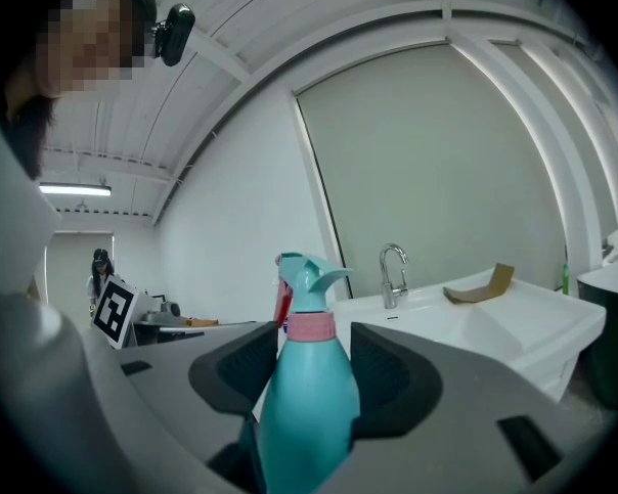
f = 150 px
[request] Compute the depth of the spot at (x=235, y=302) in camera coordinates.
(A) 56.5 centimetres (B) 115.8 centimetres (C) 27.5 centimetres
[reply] B
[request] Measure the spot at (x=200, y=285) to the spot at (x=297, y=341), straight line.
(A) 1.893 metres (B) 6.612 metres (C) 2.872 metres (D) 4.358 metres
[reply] A
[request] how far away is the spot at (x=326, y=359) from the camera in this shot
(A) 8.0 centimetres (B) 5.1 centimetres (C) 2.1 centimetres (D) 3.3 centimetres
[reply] A
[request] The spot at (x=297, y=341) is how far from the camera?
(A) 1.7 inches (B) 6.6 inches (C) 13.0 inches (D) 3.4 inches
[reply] D
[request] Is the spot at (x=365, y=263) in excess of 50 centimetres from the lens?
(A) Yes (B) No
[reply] A
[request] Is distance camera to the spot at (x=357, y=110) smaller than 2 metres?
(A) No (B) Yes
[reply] B
